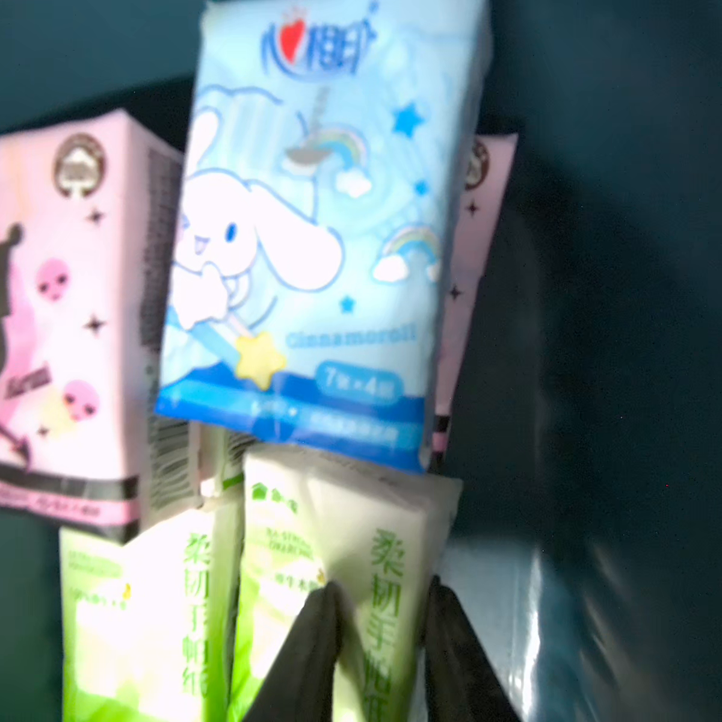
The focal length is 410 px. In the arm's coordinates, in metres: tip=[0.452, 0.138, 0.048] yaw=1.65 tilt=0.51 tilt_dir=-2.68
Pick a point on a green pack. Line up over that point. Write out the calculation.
Green pack: pixel (340, 537)
Going straight down, the gripper lands at: (377, 602)
Offset right in the picture ≈ -0.007 m
Offset up in the picture ≈ 0.018 m
Picture right, in the arm's axes = (cos(yaw), sin(yaw)) = (cos(1.65), sin(1.65)) = (-0.079, 0.997)
Picture up, in the arm's axes = (-sin(yaw), cos(yaw)) = (-0.997, -0.079)
Move = offset right · picture right + offset up · picture up = -0.007 · (-0.079, 0.997) + 0.018 · (-0.997, -0.079) = (-0.017, -0.008) m
New position = tip + move = (0.452, 0.138) + (-0.017, -0.008) = (0.435, 0.130) m
Length of the move = √((-0.017)² + (-0.008)²) = 0.019 m
Lined up before the move (within 0.02 m)? 0.019 < 0.02, so yes
